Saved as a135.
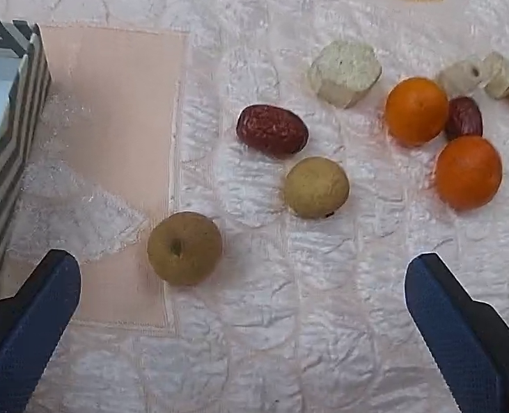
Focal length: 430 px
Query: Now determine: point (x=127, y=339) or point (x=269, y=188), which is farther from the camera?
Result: point (x=269, y=188)
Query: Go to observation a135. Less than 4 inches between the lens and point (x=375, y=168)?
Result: No
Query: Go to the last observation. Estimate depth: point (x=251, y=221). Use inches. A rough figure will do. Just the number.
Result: 6
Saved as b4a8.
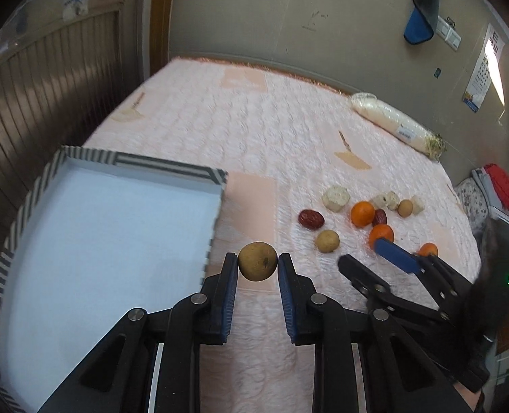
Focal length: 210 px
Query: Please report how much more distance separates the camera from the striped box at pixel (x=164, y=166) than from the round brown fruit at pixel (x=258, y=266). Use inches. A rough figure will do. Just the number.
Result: 3
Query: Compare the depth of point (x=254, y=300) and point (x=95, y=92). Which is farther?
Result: point (x=95, y=92)
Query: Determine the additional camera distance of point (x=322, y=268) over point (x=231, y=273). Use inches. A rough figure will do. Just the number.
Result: 4
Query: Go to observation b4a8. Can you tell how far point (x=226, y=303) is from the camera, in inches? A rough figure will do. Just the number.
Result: 3
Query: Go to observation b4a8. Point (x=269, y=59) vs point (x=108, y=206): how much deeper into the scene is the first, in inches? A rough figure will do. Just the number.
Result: 16
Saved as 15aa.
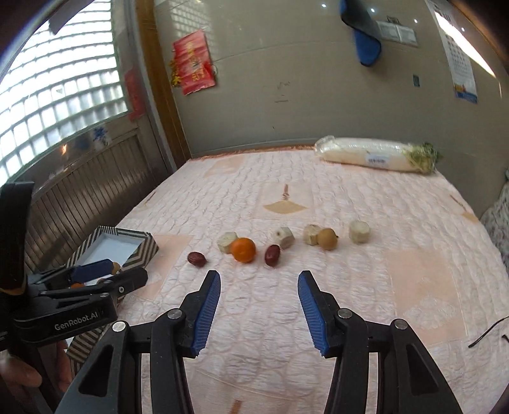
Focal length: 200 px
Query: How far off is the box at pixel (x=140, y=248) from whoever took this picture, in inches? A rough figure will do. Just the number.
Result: 11
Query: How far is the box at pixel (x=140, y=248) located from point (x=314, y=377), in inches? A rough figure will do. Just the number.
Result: 11
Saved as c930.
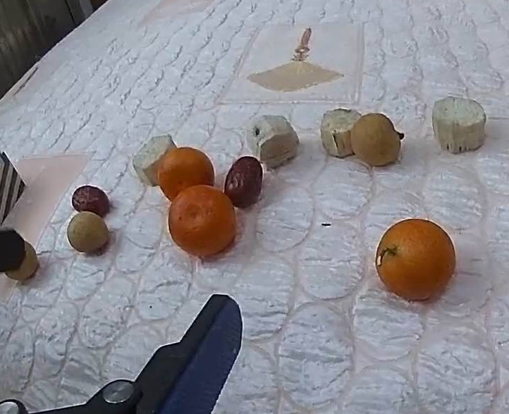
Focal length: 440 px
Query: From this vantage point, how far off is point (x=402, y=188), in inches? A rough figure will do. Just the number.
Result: 8
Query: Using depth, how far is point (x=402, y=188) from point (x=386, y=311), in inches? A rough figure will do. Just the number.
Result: 3
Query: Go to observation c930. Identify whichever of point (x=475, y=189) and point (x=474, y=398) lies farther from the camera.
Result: point (x=475, y=189)
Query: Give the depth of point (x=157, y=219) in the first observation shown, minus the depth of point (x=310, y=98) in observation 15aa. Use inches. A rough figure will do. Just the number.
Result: -17
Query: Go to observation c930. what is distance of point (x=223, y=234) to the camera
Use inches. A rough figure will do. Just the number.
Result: 8
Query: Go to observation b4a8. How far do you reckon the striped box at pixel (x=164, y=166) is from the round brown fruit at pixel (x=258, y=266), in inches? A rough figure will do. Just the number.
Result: 6
